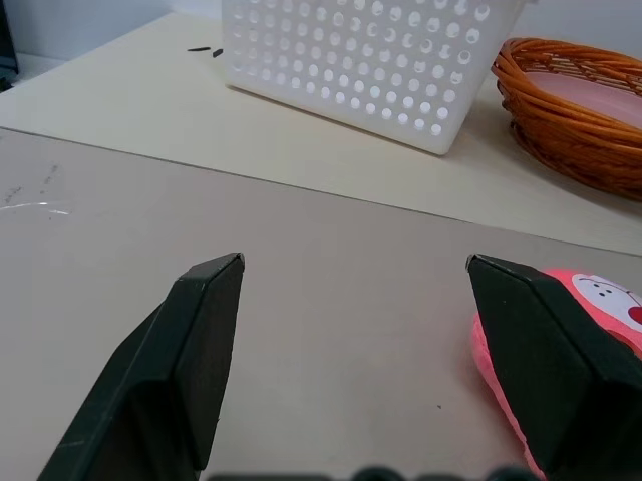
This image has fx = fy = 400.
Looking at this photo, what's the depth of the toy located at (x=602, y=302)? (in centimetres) 15.7 centimetres
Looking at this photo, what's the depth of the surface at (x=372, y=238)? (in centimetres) 24.5 centimetres
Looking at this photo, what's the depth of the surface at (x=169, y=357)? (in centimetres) 6.1 centimetres
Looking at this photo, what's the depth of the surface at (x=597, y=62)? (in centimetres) 42.8 centimetres
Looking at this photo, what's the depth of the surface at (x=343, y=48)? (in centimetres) 31.0 centimetres
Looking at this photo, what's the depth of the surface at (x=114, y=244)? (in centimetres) 20.7 centimetres
